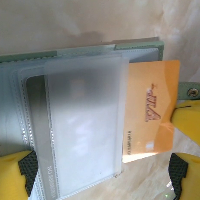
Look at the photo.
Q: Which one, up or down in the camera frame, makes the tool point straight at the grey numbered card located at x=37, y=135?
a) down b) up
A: b
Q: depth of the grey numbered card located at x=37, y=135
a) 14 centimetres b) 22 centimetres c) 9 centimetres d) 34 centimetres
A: c
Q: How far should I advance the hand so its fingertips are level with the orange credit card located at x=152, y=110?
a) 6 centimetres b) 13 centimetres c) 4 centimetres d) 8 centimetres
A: a
